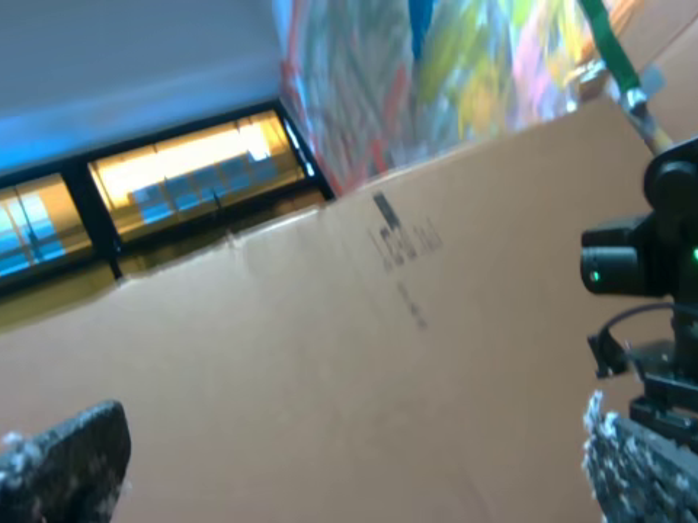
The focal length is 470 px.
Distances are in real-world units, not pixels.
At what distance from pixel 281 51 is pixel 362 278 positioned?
2567 millimetres

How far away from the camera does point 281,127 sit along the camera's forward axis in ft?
10.682

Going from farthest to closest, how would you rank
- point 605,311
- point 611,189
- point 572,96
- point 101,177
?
point 101,177
point 572,96
point 611,189
point 605,311

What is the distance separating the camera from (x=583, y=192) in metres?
0.887

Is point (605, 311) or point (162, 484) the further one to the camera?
point (605, 311)

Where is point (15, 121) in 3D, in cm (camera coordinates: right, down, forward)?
(-170.5, -71.8, 246.1)

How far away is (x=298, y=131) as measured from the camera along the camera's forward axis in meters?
3.205

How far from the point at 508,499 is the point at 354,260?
40.6 cm

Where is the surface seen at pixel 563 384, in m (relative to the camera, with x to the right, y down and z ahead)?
(0.338, 0.193, 0.728)

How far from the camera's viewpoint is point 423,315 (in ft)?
2.385

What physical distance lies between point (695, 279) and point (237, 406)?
0.526 metres

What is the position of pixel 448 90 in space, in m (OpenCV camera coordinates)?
(0.344, -0.588, 1.612)

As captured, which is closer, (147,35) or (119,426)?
(119,426)

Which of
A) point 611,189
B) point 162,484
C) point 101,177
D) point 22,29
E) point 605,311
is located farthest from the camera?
point 101,177

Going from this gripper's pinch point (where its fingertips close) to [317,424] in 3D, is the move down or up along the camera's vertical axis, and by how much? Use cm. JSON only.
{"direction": "down", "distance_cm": 18.6}

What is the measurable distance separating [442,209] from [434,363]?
267 mm

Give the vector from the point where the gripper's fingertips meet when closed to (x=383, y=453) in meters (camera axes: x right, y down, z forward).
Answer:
(0.044, 0.227, 0.543)

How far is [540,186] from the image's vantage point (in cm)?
87.2

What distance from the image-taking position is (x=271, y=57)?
2.865 metres

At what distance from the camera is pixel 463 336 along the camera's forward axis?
727 millimetres

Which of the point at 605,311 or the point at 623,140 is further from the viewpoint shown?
the point at 623,140

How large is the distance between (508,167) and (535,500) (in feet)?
1.837

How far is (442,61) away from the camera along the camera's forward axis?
1590mm

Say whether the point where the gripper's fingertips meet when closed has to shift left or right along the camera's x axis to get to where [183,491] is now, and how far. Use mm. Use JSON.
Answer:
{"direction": "left", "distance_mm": 202}

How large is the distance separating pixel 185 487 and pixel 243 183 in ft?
8.701

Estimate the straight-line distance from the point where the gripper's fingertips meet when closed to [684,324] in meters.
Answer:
0.376

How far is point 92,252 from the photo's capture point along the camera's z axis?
9.201 ft
